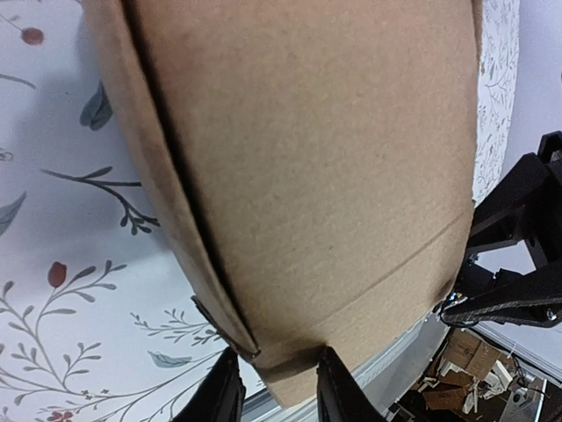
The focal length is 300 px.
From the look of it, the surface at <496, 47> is 0.295 metres from the camera.
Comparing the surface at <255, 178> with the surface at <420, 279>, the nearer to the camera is the surface at <255, 178>.
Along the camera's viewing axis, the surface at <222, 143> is 0.054 metres out.
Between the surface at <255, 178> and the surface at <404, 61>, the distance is 0.048 metres.
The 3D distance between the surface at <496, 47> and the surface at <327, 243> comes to 0.426 metres.
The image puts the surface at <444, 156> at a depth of 0.088 metres.
